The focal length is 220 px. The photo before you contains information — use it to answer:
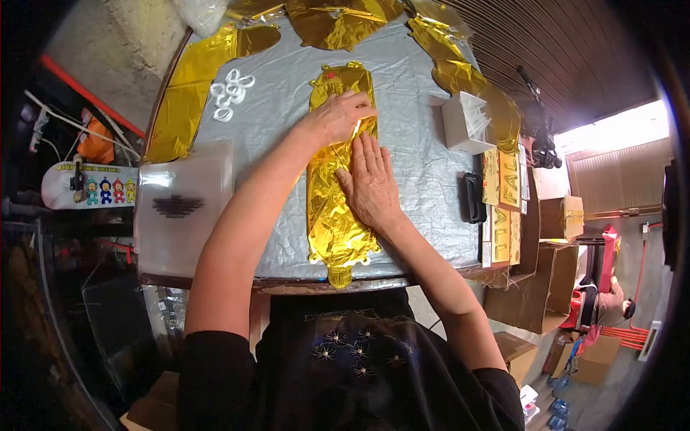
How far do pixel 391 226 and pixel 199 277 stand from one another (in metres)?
0.281

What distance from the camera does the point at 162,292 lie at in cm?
78.4

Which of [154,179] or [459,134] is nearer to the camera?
[154,179]

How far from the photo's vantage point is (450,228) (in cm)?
42.3

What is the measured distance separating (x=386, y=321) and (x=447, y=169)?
1.088ft

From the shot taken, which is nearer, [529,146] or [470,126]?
[470,126]

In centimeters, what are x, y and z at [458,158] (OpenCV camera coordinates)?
(26.9, -12.9, 44.0)

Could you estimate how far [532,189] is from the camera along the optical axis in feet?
2.927

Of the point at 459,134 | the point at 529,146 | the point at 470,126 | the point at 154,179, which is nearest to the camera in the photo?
the point at 154,179

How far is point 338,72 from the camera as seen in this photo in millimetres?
402

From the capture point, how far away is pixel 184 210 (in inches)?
12.61

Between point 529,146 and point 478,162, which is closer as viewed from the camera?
point 478,162

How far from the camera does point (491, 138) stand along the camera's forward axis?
0.396 meters

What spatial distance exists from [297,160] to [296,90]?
0.616 feet

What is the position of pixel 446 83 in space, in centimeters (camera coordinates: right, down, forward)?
(26.7, -33.1, 44.1)

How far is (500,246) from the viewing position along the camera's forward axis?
0.432 metres

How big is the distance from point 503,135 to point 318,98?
0.461 m

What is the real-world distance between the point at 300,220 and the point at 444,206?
0.289m

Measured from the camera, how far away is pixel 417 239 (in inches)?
13.36

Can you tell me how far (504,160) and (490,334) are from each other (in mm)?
400

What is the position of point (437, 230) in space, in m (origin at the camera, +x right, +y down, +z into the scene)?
(0.195, 0.031, 0.416)

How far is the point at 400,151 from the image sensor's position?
41.5 centimetres

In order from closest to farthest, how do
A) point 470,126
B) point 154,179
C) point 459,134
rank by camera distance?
point 154,179, point 470,126, point 459,134
